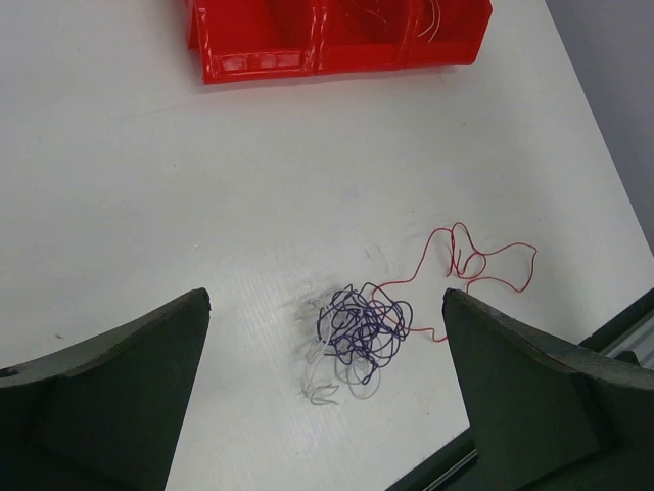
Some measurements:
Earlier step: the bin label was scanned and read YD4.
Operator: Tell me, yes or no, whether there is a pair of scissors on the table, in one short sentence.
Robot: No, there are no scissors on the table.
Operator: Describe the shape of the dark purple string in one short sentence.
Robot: It is a tangled, roughly round clump of loops.
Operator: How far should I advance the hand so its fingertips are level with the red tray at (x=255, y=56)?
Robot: 31.9 centimeters
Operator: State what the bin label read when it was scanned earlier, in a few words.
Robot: It read YD4.
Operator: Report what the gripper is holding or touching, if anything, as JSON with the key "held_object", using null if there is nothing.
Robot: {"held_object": null}
